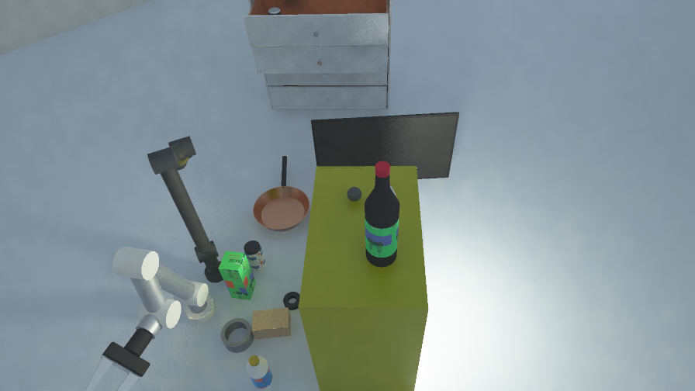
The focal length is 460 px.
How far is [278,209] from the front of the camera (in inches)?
77.26

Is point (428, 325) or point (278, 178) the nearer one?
point (428, 325)

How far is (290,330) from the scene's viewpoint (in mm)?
1585

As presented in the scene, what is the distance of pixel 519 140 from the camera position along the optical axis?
7.210 feet

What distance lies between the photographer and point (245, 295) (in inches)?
65.26

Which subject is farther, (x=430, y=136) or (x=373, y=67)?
(x=373, y=67)

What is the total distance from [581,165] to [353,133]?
1.110 m

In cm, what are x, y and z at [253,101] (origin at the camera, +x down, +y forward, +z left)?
(-52.0, 251.0, 52.0)

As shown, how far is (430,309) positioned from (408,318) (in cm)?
59.9

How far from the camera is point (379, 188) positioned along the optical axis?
92.7 cm

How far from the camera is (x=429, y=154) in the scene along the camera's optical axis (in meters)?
1.772

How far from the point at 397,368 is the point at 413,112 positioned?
4.766ft

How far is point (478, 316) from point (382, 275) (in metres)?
0.678

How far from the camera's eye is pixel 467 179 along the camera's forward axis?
2037mm

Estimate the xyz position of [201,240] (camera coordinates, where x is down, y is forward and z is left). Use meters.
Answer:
(0.153, 1.566, 0.503)

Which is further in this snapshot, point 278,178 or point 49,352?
point 278,178

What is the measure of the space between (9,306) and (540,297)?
1.959 meters

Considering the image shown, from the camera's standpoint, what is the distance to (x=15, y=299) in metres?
1.725

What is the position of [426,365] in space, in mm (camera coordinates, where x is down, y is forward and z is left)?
(554, 1487, -257)

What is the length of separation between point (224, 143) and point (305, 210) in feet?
2.088

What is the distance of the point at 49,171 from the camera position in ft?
7.214
